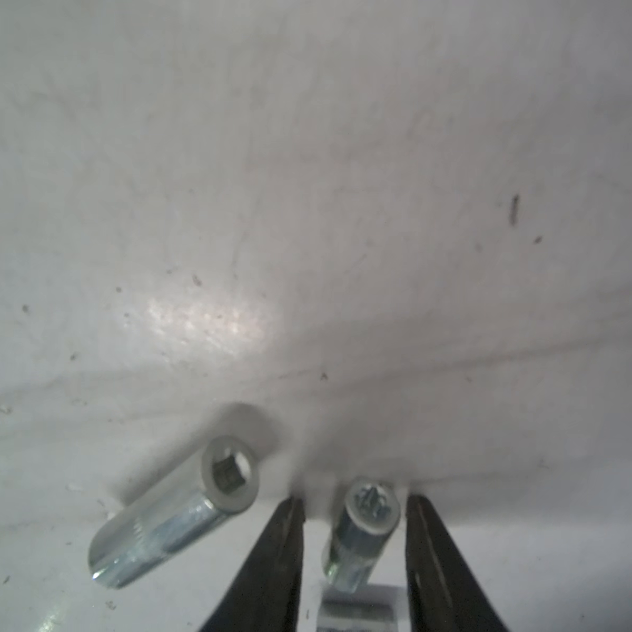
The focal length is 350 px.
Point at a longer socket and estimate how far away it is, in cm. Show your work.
Position in the image: (176, 519)
Edge pixels: (91, 577), (254, 455)
Span in the image = √((254 − 91)² + (577 − 455)²) = 204 px
True span ≈ 4.9 cm
Distance from the camera = focal length × true span / span in the image = 350 × 4.9 / 204 = 8.4 cm
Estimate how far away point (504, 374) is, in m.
0.075
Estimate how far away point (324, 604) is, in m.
0.115
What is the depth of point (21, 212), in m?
0.065
